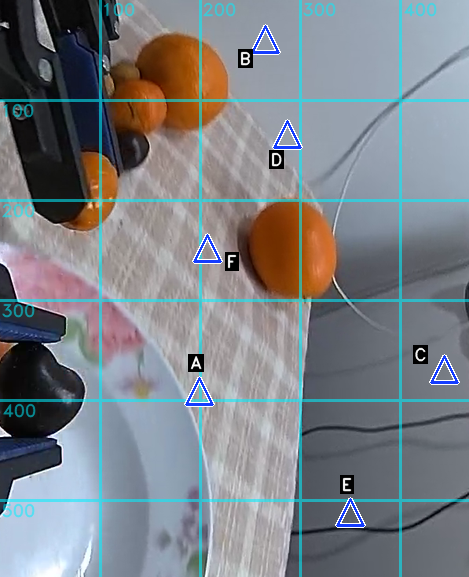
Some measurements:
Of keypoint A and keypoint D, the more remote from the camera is keypoint D.
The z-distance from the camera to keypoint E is 18 inches.
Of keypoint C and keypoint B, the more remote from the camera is keypoint C.
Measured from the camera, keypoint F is 13 inches away.
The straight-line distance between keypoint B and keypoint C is 15 inches.
